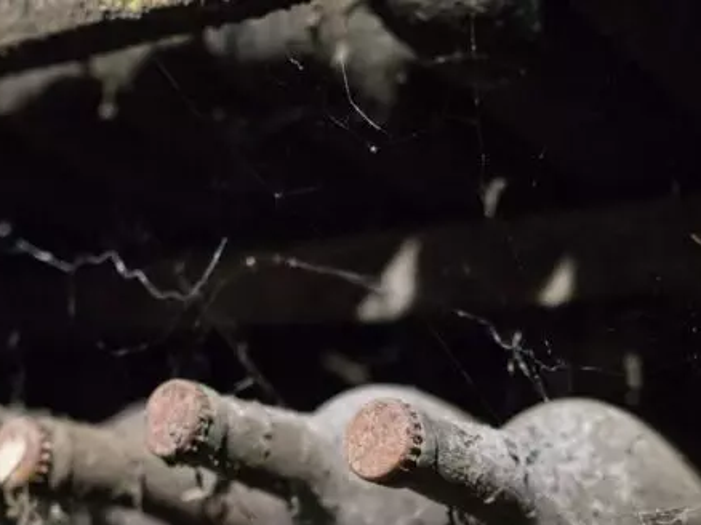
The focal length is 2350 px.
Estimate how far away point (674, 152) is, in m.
0.78
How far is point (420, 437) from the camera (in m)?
0.71
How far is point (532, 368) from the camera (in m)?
0.85
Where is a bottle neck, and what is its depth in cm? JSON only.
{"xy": [444, 461], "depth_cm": 71.6}
